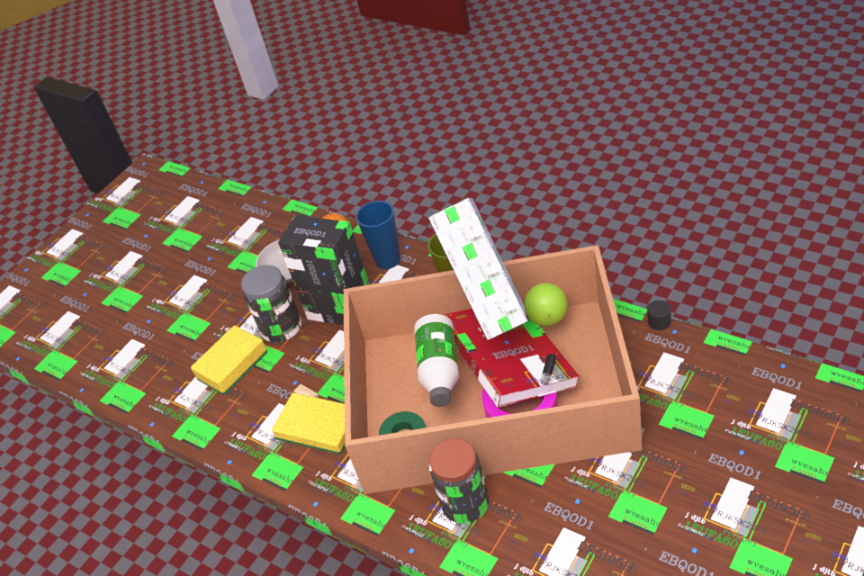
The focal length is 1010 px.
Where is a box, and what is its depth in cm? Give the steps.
Pixel: (322, 265)
Edge pixels: (293, 279), (360, 256)
Apparent span = √((360 - 293)² + (279 - 256)²) = 71 px
True span ≈ 11.6 cm
Depth = focal length × true span / apparent span = 1010 × 11.6 / 71 = 165.0 cm
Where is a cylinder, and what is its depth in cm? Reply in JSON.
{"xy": [659, 315], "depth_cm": 154.9}
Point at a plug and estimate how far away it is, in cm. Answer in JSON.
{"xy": [548, 369], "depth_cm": 143.0}
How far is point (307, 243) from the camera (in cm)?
157.6
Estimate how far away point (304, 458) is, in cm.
151.9
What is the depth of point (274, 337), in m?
1.677
